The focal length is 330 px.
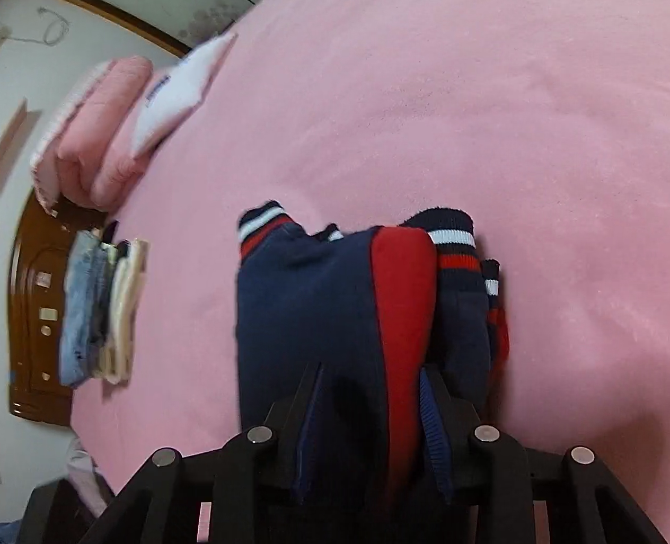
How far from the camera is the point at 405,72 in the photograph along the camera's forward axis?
262 millimetres

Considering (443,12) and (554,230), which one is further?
(443,12)

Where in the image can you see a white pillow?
(181, 89)

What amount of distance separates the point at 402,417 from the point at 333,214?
185 millimetres

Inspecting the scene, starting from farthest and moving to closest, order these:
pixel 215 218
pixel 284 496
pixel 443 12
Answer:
pixel 215 218
pixel 443 12
pixel 284 496

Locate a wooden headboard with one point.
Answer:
(34, 311)

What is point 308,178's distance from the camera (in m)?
0.297

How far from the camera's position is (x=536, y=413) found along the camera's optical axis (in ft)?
0.442

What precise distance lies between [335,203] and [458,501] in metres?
0.237

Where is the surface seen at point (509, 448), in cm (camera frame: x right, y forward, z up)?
(4.2, 6.2, -4.3)

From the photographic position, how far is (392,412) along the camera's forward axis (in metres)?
0.114

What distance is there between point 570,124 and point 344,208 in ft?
0.606

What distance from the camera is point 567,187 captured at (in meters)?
0.155

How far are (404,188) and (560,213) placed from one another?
112 millimetres

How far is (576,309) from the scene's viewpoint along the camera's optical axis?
13.9 centimetres

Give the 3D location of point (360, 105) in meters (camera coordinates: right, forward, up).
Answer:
(0.021, 0.285, 0.161)

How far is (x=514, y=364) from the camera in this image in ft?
0.498

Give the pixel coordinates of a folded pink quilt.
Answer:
[97, 125]

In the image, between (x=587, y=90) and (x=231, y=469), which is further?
(x=587, y=90)

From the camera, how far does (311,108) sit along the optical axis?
33.1 centimetres
